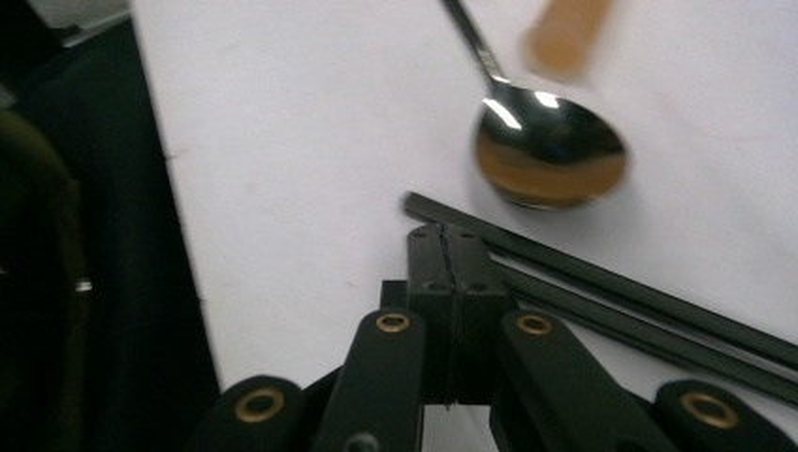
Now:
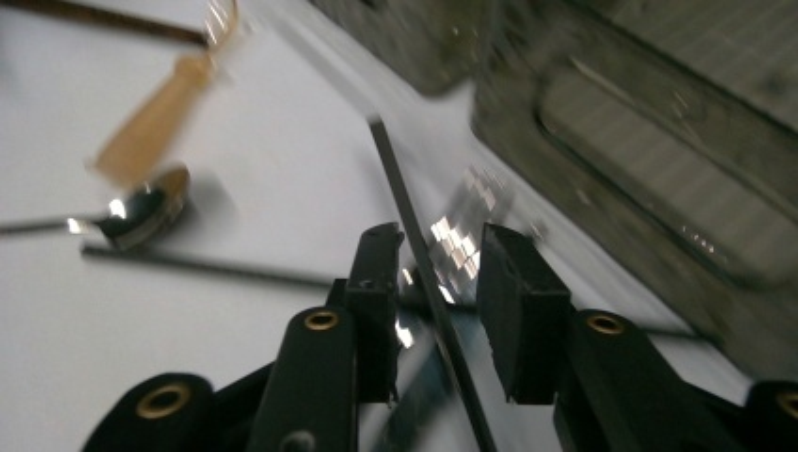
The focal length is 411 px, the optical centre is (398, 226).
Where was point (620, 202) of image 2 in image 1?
out of view
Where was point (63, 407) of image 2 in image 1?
hidden
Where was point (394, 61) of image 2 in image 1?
out of view
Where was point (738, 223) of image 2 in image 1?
out of view
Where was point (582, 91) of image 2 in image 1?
out of view
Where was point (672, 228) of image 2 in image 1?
out of view
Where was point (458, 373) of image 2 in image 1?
out of view
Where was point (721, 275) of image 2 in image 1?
out of view
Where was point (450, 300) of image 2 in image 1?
out of view
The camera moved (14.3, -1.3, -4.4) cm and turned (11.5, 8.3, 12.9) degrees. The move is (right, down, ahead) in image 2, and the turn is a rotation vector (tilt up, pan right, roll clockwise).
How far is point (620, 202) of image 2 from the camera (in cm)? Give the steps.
Same point in image 1: out of view, so can't triangulate
Estimated depth ≈ 13.4 cm
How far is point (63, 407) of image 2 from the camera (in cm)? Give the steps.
Same point in image 1: hidden, so can't triangulate
Estimated depth ≈ 14.2 cm
